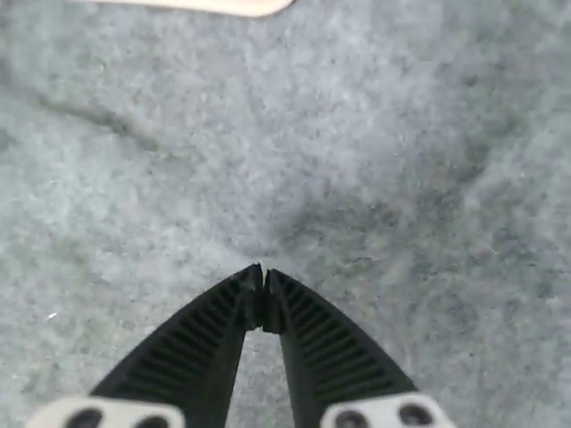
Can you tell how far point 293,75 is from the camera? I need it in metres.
roughly 0.130 m

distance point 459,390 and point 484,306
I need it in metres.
roughly 0.033 m

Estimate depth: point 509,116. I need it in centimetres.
roughly 13.4 cm

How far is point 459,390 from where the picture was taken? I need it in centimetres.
roughly 14.8 cm

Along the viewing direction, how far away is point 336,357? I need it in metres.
roughly 0.090 m

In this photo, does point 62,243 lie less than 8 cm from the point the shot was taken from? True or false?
false

